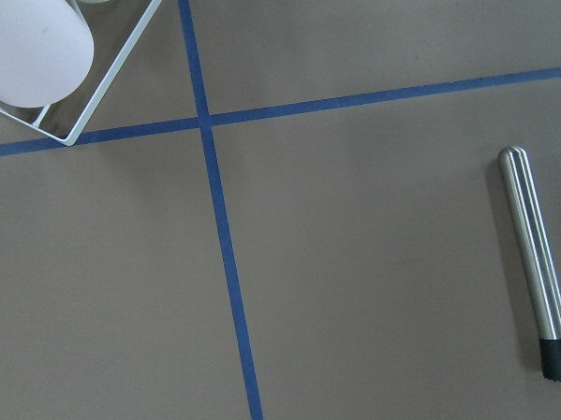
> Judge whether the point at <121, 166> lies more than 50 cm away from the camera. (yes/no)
No
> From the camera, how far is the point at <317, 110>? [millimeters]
394 mm
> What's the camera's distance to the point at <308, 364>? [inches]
14.5 in
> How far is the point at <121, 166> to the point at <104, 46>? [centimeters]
10.6 cm
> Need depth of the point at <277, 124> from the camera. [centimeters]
38.8 cm
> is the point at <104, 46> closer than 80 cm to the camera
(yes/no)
Yes
